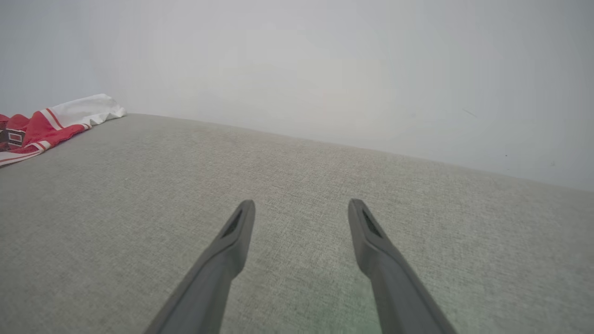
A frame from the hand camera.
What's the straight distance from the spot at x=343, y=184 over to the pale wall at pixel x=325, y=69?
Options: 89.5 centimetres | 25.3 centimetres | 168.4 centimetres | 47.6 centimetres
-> 25.3 centimetres
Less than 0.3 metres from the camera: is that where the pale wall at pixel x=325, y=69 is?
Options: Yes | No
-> No
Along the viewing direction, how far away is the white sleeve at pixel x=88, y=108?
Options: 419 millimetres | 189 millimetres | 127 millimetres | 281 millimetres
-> 419 millimetres
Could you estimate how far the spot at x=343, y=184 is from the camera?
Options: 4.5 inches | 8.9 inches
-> 8.9 inches
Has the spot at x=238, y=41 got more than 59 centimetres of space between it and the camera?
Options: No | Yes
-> No
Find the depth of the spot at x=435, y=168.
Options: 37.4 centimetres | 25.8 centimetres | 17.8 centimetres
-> 25.8 centimetres
